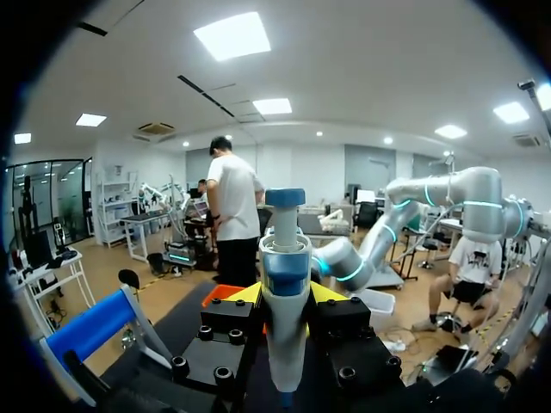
Operator: please estimate depth for the point at (349, 103)
[m] Number only.
Robot: 2.47
Operator: i need the depth for the point at (195, 133)
[m] Number only.
Robot: 3.64
Operator: Find the depth of the point at (208, 236). [m] Number only.
Robot: 3.27
Operator: Need the closer of the point at (306, 79) and the point at (306, 63) to the camera.
Robot: point at (306, 63)
Operator: I want to know how far the point at (341, 154) is from the camera. [m] Number only.
Robot: 5.05
Operator: What's the distance to the point at (393, 80) from the camera position, in m? Number only.
Robot: 1.50
